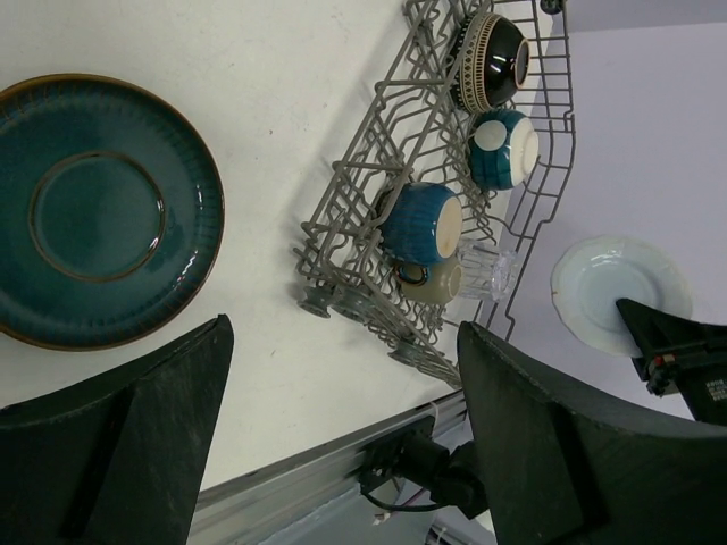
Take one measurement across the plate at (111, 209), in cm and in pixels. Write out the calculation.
Real size ≈ 13.8 cm
Edge pixels: (111, 80), (111, 345)
Size in the image = 345 − 80 = 265 px
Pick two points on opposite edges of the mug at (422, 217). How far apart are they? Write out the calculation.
Real size ≈ 8.0 cm
Edge pixels: (415, 264), (428, 183)
Size in the image = √((428 − 415)² + (264 − 183)²) = 82 px
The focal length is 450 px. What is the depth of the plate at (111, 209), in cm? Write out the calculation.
Depth = focal length × real size ÷ size in the image = 450 × 13.8 ÷ 265 = 23.4 cm
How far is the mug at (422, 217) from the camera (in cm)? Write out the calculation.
Depth = focal length × real size ÷ size in the image = 450 × 8.0 ÷ 82 = 43.9 cm
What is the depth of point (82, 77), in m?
0.202
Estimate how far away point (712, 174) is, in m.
0.700
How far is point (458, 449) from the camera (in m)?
0.604
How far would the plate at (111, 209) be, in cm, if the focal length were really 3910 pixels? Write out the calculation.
Depth = focal length × real size ÷ size in the image = 3910 × 13.8 ÷ 265 = 203.6 cm
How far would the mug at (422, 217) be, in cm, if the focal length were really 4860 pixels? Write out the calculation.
Depth = focal length × real size ÷ size in the image = 4860 × 8.0 ÷ 82 = 474.1 cm
